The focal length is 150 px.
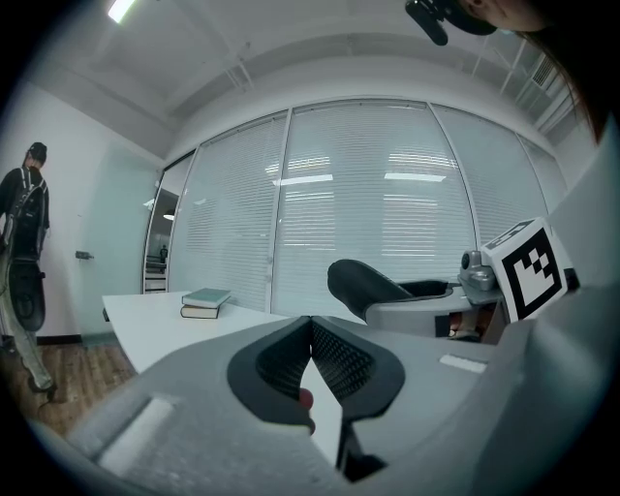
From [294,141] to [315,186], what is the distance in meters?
0.426

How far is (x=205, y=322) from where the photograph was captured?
492mm

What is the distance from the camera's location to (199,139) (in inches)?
48.90

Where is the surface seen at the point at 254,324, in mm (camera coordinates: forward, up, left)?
(564, -334, 238)

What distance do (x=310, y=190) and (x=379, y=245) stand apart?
18.63 inches

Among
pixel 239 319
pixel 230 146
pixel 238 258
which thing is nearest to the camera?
pixel 239 319

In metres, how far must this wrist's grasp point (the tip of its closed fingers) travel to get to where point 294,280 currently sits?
0.646

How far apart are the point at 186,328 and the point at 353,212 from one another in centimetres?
87.8

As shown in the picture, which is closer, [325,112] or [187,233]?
[325,112]

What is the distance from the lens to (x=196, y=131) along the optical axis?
1.325 meters

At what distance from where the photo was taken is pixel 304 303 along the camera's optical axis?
70.7 cm

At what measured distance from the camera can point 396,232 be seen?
0.647 meters

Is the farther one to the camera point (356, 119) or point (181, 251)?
point (181, 251)

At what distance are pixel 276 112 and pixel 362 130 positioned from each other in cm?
76.7

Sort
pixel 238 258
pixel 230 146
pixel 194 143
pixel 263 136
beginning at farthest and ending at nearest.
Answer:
1. pixel 194 143
2. pixel 230 146
3. pixel 263 136
4. pixel 238 258

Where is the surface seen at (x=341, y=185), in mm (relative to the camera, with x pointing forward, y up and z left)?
(753, 334, -173)

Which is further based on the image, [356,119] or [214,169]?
[214,169]

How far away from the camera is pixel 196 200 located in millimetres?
1070

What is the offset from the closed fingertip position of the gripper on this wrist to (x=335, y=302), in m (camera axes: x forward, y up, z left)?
(0.561, -0.217, -0.116)

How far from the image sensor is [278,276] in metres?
0.763

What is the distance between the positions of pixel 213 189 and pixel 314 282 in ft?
3.549

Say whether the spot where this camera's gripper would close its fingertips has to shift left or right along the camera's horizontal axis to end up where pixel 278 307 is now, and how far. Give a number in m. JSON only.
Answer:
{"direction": "left", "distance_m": 0.174}

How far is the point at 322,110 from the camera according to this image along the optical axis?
0.888 metres

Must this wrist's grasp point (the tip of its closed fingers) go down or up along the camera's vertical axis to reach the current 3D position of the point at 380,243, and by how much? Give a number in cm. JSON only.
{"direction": "up", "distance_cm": 6.8}

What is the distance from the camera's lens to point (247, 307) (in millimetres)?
786

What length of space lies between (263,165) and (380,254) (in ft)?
3.100

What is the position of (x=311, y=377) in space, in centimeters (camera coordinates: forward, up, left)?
(29.8, -33.3, -0.4)
